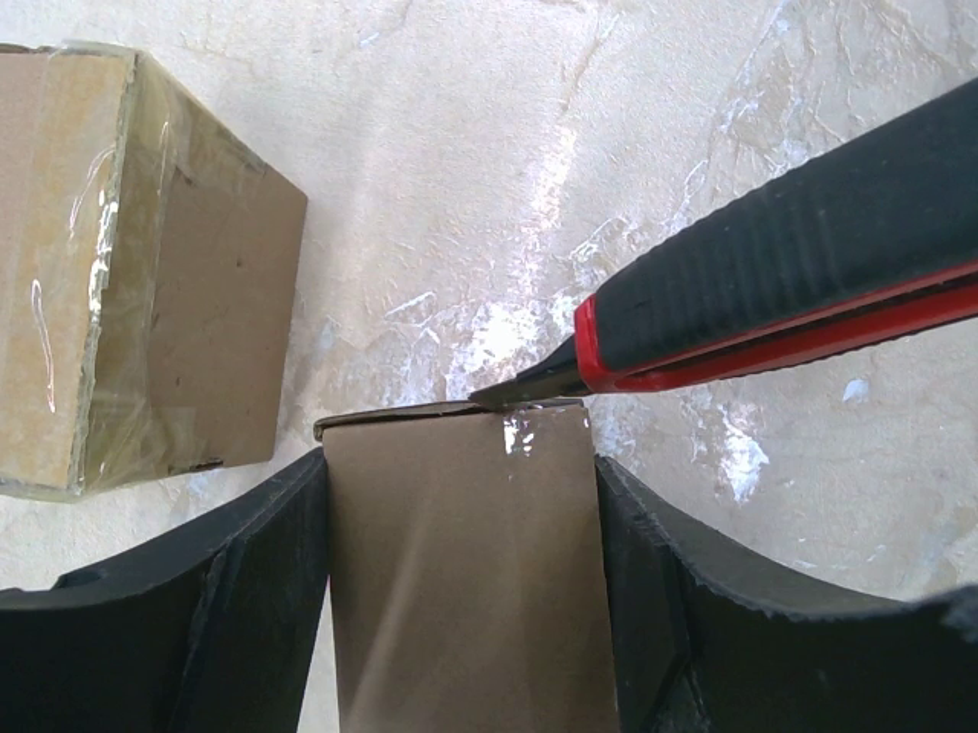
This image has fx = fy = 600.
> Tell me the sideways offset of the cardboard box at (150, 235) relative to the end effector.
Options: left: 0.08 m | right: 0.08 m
left: 0.08 m
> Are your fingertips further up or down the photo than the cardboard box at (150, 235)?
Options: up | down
down
